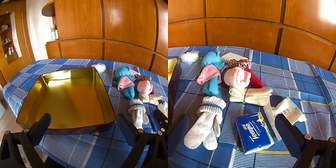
From the viewpoint of this photo, the wooden wardrobe wall at pixel [242, 6] is 38.5 centimetres away.
Comparing how far the blue Tempo tissue pack at pixel [254, 132] and the pink rolled sock at pixel [237, 77] are from the camera, the nearer is the blue Tempo tissue pack.
The brown scrunchie at pixel [238, 63] sits 25.0 centimetres from the camera.
Between the surface at [192, 123] and the cream folded cloth at pixel [250, 94], the one that lies farther from the camera is the cream folded cloth at pixel [250, 94].
A straight line from the cream folded cloth at pixel [250, 94] to the brown scrunchie at pixel [238, 63] would be 8.0 centimetres long.
Straight-line distance, the wooden wardrobe wall at pixel [242, 6] to the pink rolled sock at pixel [237, 77]: 37.2 centimetres.
The depth gap between the teal plush toy at pixel [211, 69] and the farther white plastic puff at pixel [189, 56] is 7.1 centimetres.
The depth of the surface at [291, 86] is 34.2 centimetres.
